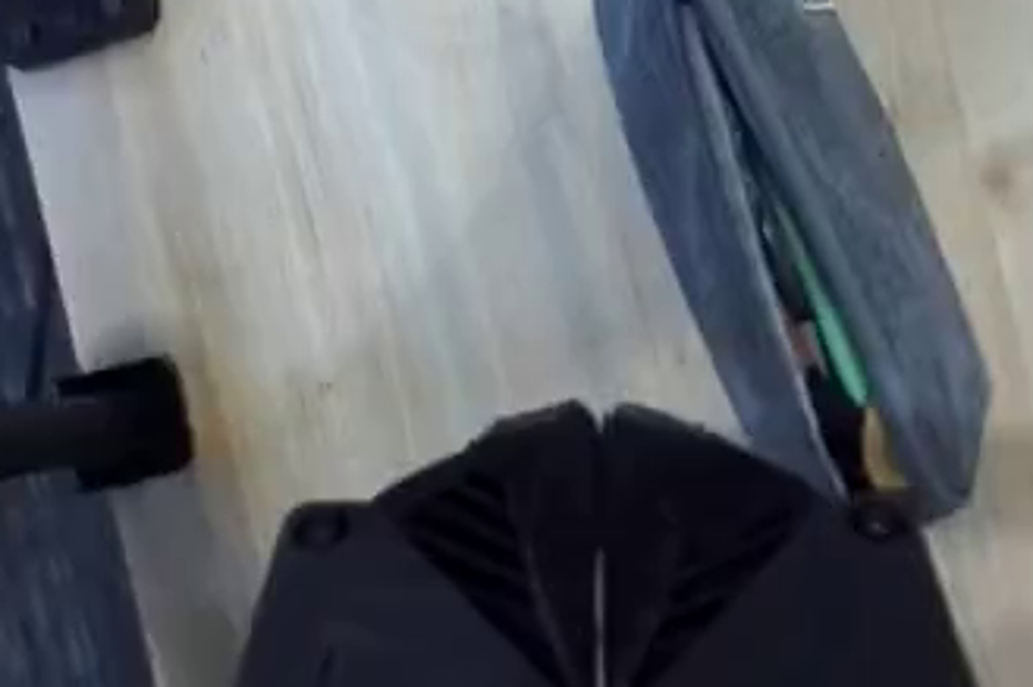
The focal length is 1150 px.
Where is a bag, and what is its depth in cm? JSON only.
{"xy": [783, 152], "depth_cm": 33.7}
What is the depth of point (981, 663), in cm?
41.5
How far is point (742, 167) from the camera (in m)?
0.338
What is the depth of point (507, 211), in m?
0.440
